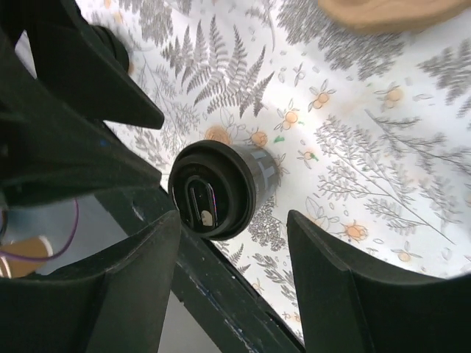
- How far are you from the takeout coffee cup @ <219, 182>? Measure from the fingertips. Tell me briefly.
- About 8.5 cm.
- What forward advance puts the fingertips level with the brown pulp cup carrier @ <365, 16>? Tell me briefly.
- The brown pulp cup carrier @ <365, 16>: 11.6 cm.
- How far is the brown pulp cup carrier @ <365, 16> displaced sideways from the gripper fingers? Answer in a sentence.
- It's 8.4 cm to the right.
